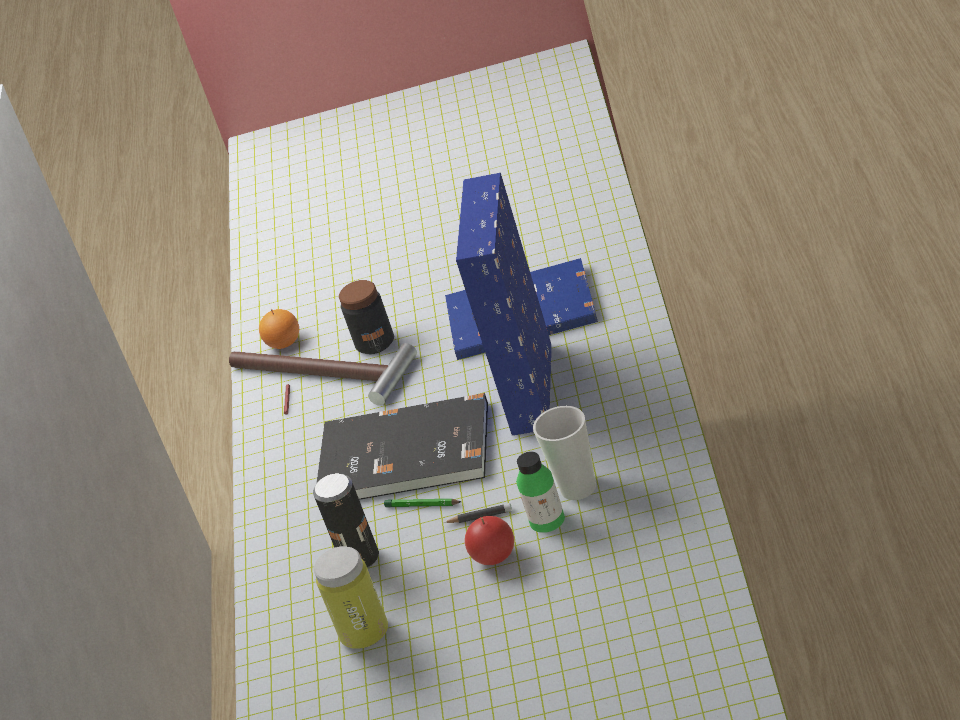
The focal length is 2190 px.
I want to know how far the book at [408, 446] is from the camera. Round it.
3.0 m

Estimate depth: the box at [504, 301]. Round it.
2.9 m

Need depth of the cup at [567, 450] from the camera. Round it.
2.8 m

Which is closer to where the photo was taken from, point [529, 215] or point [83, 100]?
point [529, 215]

